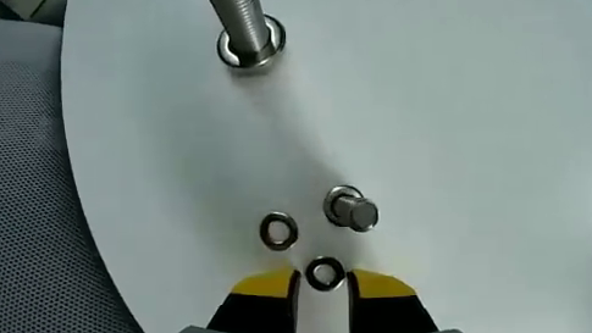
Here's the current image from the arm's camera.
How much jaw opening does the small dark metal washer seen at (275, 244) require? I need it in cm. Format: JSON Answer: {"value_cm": 2}
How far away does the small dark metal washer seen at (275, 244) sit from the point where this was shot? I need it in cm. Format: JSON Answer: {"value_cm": 12}
